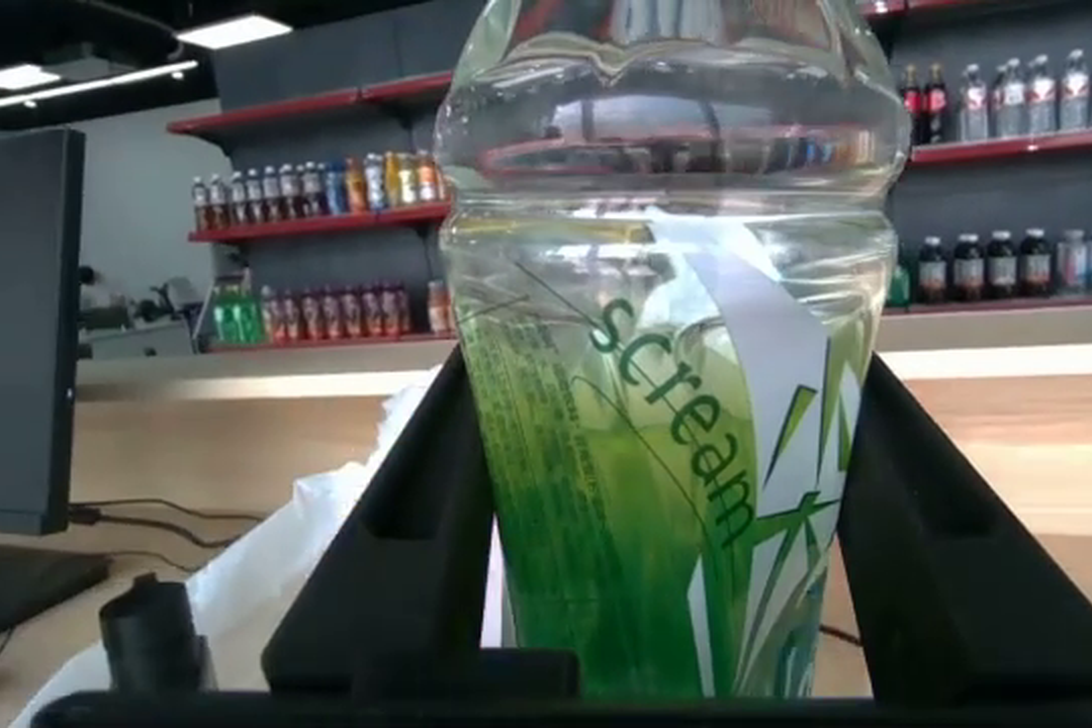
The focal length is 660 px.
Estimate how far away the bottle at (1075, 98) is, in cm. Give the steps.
True size ≈ 19.8 cm
Edge pixels: (1075, 49), (1075, 130)
Size in pixels = 130 − 49 = 81 px
Distance = focal length × true size / size in pixels = 660 × 19.8 / 81 = 161.3 cm
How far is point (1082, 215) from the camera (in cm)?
179.5
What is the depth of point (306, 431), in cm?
65.6
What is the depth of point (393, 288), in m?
2.20
